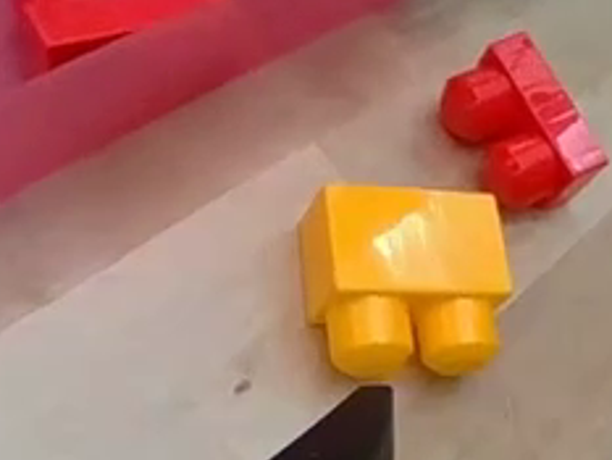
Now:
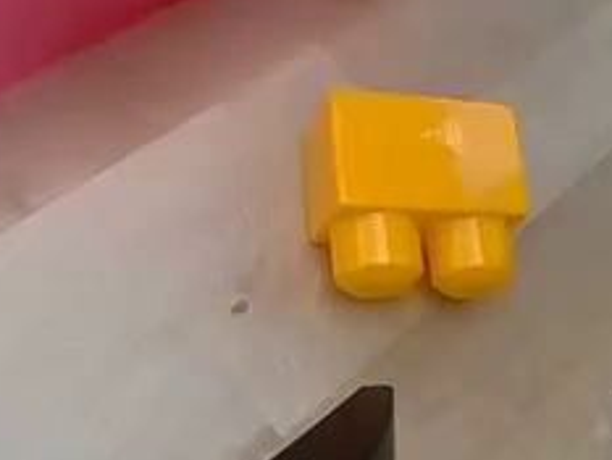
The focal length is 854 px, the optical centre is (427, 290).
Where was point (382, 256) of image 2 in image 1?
[375, 336]
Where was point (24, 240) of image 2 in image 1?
[42, 326]
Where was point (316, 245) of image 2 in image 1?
[313, 327]
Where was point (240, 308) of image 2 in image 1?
[242, 388]
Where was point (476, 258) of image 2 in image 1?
[464, 336]
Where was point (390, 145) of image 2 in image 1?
[382, 233]
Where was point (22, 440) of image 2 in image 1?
out of view
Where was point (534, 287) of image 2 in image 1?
[518, 363]
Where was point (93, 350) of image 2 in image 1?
[105, 429]
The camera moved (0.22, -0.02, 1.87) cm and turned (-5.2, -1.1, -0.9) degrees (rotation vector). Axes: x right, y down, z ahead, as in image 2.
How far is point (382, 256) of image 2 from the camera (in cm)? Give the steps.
Match in image 1: (375, 336)
Lens distortion: small
Corrected for the turn = (375, 336) rotated by (5.2, 1.1, 0.9) degrees = (391, 258)
Disparity in x = 391 − 382 = 9 px, too small to triangulate
Estimated depth ≈ 25.3 cm
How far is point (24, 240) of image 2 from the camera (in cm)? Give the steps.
Match in image 1: (42, 326)
Lens distortion: small
Corrected for the turn = (42, 326) rotated by (5.2, 1.1, 0.9) degrees = (61, 243)
Disparity in x = 61 − 24 = 37 px
Pixels from centre = 61 − 427 = -366 px
Depth = (focal length × move right − pixels from centre × move ahead) ÷ disparity = (854 × 0.22 − (-366) × 1.87) ÷ 37 = (187.88 − (-684.42)) ÷ 37 = 872.3 ÷ 37 = 23.6 cm
